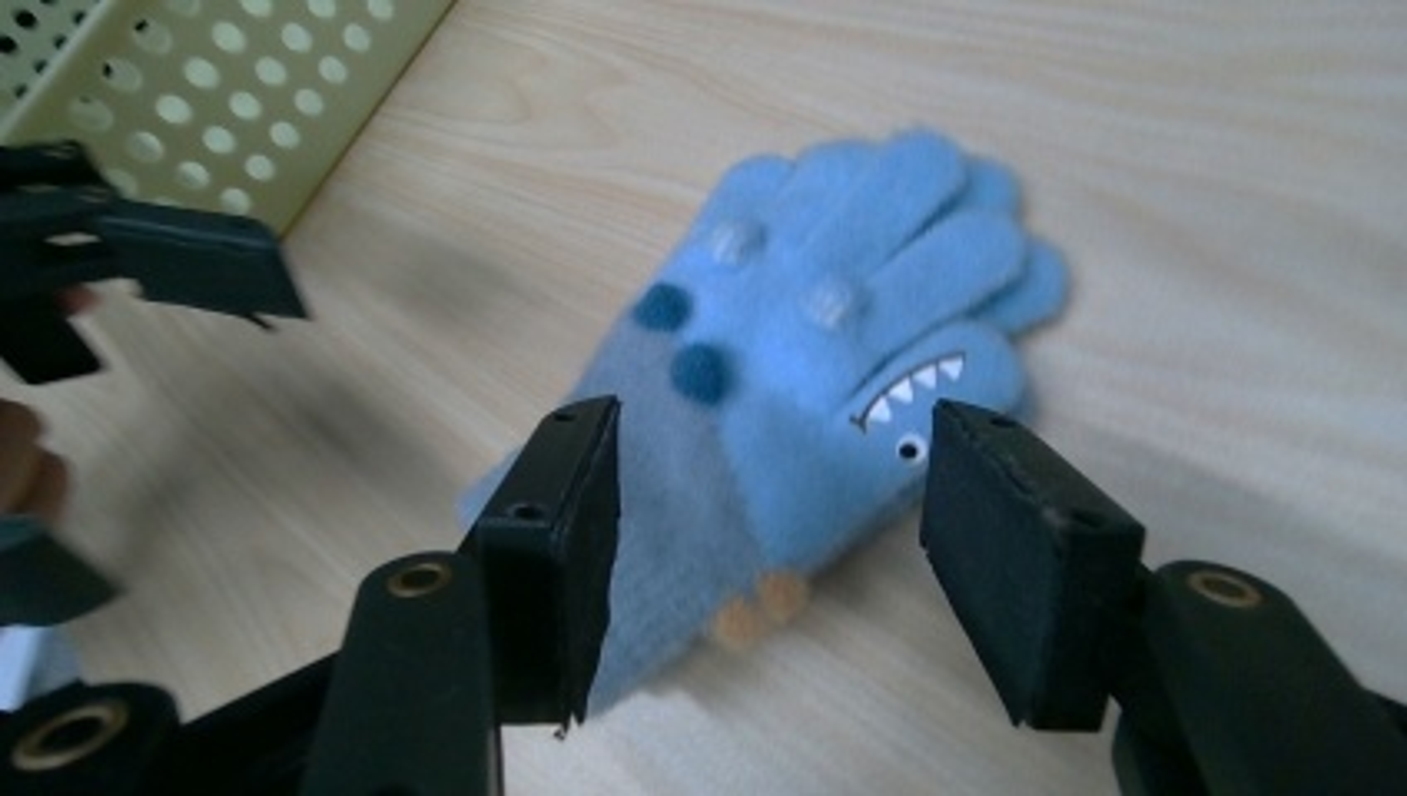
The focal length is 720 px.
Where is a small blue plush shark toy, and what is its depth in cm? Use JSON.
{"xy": [847, 290], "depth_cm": 14.8}
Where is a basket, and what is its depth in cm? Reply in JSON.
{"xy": [217, 94], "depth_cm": 24.1}
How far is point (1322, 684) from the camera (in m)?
0.054
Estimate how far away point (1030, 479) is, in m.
0.076
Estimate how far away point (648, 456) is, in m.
0.147
